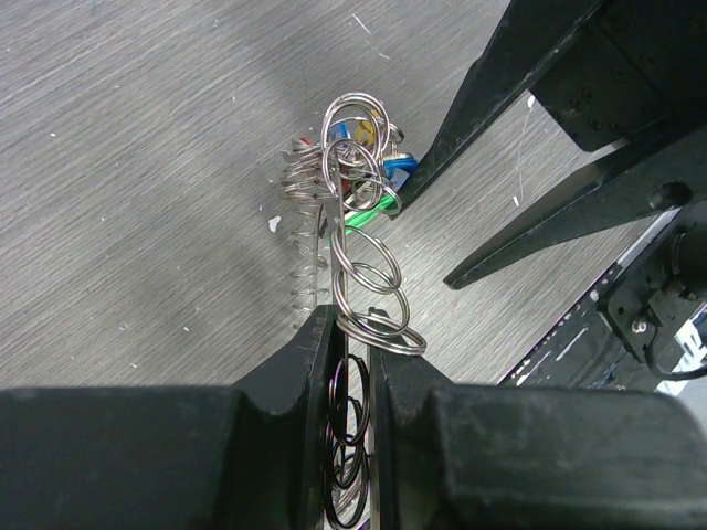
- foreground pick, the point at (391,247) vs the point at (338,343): The point at (338,343).
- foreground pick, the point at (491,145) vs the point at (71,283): The point at (71,283).
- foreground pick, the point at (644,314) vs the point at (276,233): The point at (276,233).
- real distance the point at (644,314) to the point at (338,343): 33.8 centimeters.
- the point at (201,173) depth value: 26.2 centimeters.
